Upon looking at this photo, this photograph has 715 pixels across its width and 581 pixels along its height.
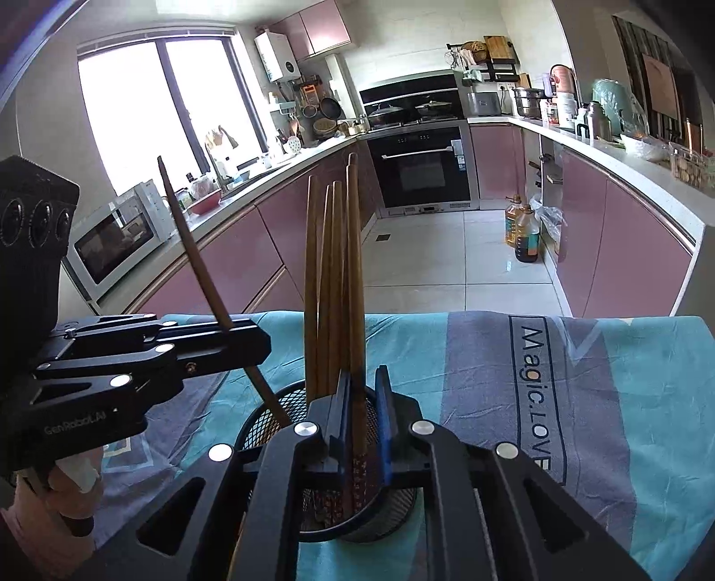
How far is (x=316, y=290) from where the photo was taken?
0.131 metres

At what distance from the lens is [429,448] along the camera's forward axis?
68 millimetres

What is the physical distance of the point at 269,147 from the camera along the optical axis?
1.969 m

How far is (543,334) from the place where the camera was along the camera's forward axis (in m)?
0.213

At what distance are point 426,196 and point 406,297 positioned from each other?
1162mm

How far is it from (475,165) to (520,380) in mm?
2164

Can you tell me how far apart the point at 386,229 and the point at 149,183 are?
5.975 ft

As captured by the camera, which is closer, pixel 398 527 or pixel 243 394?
pixel 398 527

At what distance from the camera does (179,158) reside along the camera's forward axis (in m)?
1.241

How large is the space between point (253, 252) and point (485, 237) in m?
1.530

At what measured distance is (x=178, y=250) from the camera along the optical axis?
694 millimetres

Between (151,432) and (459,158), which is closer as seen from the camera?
(151,432)

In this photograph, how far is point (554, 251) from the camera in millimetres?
1191

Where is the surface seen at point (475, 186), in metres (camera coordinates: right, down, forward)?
(0.939, -1.006, 1.947)

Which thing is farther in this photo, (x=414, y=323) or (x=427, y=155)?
(x=427, y=155)

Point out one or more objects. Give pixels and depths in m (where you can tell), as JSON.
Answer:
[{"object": "oven", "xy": [425, 170], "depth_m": 1.997}, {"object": "black mesh utensil cup", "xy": [268, 416]}, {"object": "chopstick", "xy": [355, 277], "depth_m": 0.123}]

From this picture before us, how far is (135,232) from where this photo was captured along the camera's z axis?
67.5cm

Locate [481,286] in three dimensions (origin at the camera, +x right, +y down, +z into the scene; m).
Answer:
(0.656, -0.121, 1.393)
